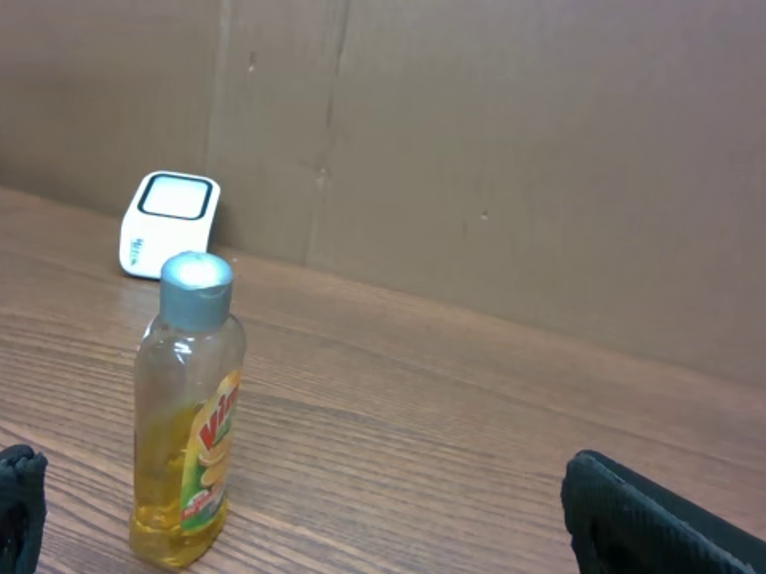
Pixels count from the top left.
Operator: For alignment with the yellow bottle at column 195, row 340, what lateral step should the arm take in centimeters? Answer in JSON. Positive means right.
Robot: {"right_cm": -5.2}
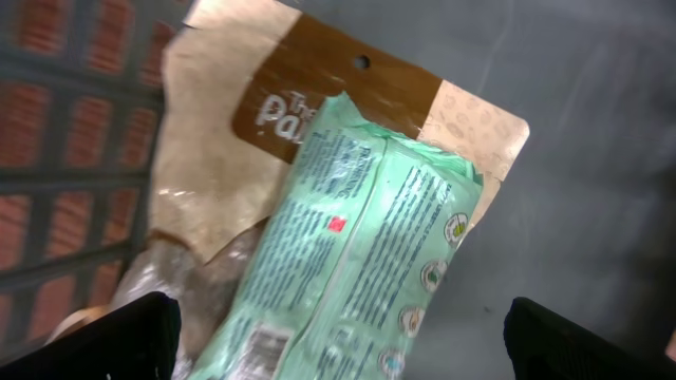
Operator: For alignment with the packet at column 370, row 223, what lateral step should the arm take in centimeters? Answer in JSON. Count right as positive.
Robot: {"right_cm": 1.2}
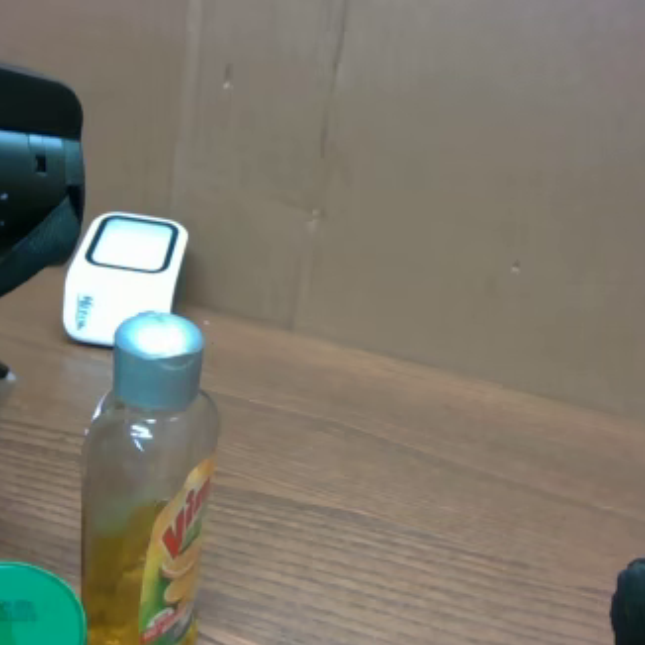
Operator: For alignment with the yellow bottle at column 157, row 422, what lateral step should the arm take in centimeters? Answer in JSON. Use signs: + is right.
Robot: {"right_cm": -5.2}
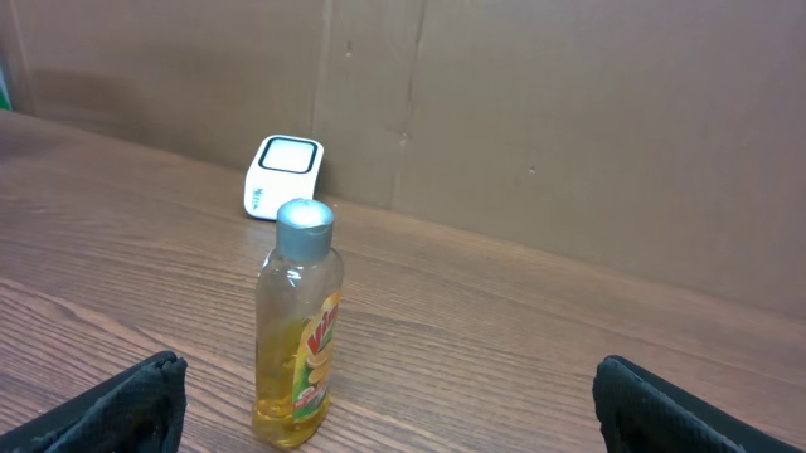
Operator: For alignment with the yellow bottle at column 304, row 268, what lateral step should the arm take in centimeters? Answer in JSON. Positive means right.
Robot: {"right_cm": -5.3}
